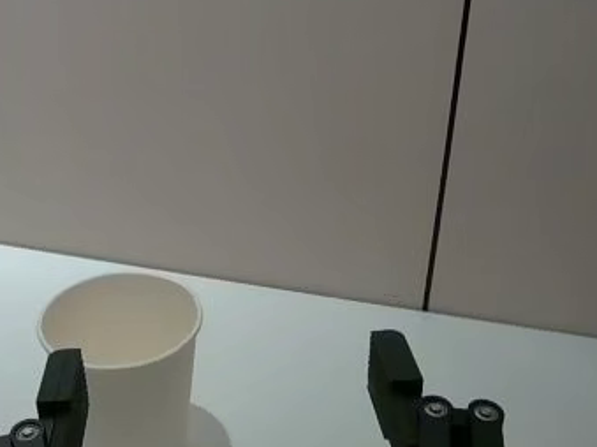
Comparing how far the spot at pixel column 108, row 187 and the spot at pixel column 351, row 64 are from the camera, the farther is the spot at pixel column 108, row 187.
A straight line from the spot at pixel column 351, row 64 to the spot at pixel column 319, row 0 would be 5 cm long.
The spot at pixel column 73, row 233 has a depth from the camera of 62 cm.
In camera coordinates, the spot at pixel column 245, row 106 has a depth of 53 cm.
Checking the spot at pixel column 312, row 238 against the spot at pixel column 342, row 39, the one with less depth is the spot at pixel column 342, row 39.
